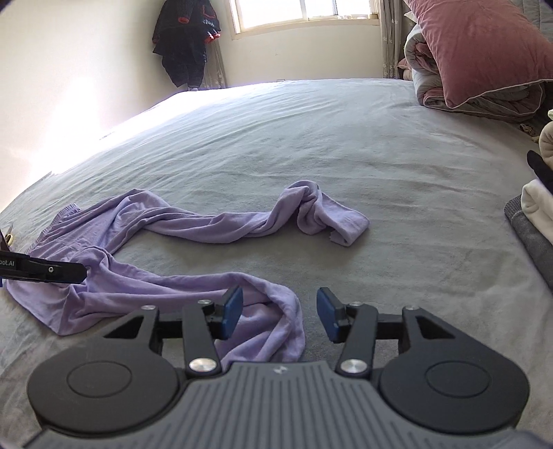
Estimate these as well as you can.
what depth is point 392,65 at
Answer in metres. Close to 1.680 m.
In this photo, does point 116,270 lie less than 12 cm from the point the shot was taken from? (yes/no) no
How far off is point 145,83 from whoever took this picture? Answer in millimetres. 1881 mm from the camera.
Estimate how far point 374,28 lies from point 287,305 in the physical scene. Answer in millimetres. The distance is about 2498 mm.
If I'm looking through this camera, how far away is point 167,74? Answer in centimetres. Roughly 206.9 cm from the viewpoint.
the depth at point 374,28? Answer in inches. 64.5 in, roughly.
